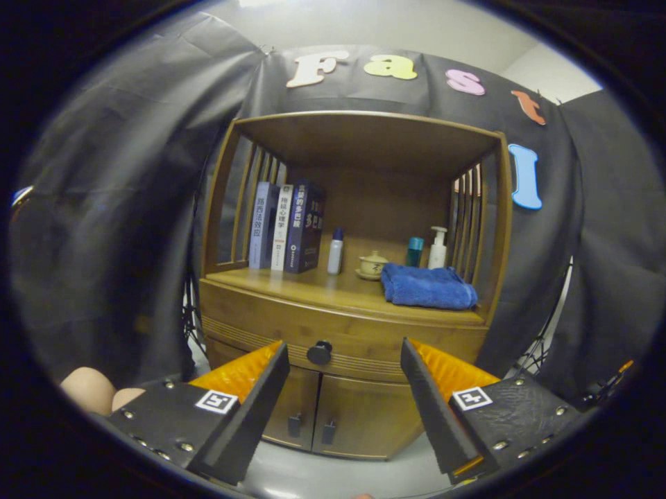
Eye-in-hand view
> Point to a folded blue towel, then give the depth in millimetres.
(429, 286), 366 mm
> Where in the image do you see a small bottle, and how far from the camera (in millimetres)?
(335, 251), 602 mm
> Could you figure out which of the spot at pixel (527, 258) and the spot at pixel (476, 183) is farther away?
the spot at pixel (527, 258)
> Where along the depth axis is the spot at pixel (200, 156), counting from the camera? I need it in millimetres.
656 mm
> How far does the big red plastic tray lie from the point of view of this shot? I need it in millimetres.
big red plastic tray not found
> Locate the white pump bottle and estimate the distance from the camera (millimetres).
(438, 247), 563 mm
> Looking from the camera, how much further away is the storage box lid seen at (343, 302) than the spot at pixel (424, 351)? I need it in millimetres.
storage box lid not visible
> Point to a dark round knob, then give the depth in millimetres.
(319, 353), 306 mm
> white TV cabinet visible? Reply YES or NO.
NO
